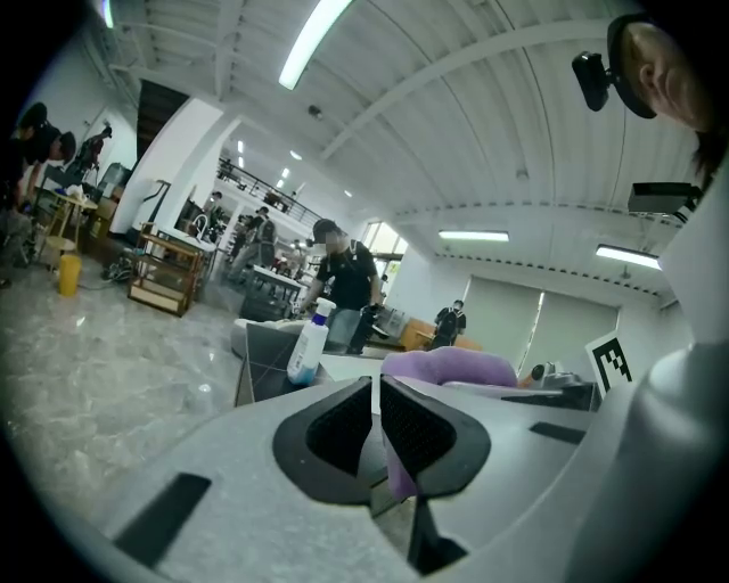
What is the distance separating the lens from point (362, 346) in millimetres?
667

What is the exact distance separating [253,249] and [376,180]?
2.482 meters

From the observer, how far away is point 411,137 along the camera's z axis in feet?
5.234

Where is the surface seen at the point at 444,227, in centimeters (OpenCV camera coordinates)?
(149.2, -135.0, 322.3)

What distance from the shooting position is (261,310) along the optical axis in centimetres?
229.4

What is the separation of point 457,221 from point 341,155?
7.528 feet

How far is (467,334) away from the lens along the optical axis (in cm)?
380.0

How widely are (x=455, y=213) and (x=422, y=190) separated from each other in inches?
26.04

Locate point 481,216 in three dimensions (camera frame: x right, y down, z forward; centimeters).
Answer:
(177.6, -124.2, 238.2)

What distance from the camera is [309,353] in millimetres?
287

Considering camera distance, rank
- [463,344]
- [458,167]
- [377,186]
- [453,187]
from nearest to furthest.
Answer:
1. [458,167]
2. [453,187]
3. [377,186]
4. [463,344]

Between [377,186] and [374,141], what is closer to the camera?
[374,141]

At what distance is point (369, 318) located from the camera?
673 millimetres

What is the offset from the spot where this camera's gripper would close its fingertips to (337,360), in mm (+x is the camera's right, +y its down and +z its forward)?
(-112, 155, 402)

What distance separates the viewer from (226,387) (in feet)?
2.997

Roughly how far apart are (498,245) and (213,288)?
15.990 feet

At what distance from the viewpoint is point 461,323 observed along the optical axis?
9.620 feet

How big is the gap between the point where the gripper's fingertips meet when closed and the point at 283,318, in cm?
277.0

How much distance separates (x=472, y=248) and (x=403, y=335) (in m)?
2.878

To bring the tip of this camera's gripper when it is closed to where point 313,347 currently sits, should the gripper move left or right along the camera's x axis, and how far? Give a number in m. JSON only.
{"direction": "left", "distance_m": 0.110}

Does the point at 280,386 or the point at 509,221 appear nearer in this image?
the point at 280,386

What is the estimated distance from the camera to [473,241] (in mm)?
3255

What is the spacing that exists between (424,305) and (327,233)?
3979mm

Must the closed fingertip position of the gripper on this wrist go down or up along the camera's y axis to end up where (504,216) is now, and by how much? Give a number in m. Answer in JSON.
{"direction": "up", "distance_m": 1.218}

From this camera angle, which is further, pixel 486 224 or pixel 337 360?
pixel 486 224

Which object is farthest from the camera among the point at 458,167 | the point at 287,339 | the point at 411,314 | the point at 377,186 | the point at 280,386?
the point at 411,314

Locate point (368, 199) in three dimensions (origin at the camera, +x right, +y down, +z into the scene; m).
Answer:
(-0.052, -1.821, 3.104)
